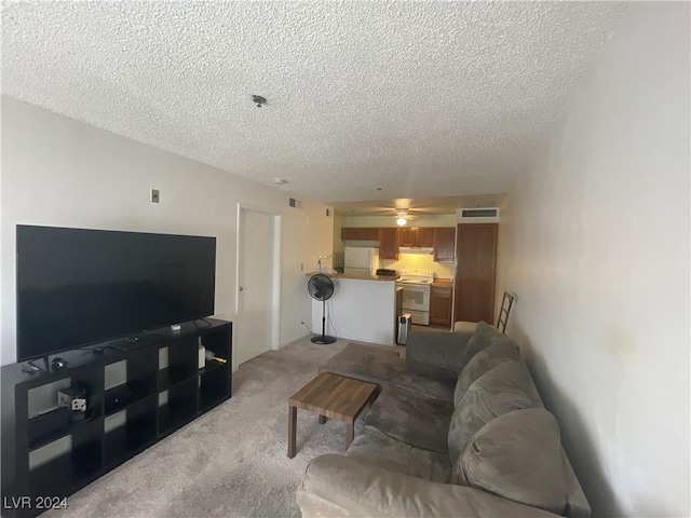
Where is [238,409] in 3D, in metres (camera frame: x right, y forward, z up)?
(-0.96, 2.63, -1.35)

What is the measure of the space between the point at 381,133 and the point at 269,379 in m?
2.75

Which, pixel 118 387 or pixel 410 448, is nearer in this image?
pixel 410 448

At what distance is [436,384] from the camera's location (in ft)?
7.37

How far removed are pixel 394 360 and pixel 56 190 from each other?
2800 mm

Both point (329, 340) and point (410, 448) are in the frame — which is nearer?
point (410, 448)

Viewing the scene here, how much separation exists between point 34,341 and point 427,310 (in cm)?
546

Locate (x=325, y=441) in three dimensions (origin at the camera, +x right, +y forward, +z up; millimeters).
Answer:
(-152, 2230, -1390)

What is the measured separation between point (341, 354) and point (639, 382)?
2216 mm

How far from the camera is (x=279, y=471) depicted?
6.31 ft

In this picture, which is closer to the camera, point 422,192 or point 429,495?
point 429,495

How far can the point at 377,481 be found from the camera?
0.98 meters

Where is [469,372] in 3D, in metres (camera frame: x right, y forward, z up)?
(0.79, 1.87, -0.72)

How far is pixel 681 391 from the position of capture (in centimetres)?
68

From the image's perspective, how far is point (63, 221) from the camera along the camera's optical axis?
1.93m

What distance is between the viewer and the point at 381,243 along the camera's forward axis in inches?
263

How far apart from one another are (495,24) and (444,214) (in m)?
5.33

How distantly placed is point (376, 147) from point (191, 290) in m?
1.94

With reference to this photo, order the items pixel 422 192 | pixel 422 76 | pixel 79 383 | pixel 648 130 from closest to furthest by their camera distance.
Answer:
pixel 648 130
pixel 422 76
pixel 79 383
pixel 422 192

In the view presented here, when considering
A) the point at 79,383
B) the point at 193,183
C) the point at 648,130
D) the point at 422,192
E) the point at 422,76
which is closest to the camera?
the point at 648,130

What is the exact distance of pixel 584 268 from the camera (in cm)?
126

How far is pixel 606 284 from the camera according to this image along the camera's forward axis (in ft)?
3.46

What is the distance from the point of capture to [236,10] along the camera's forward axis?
1.01 m
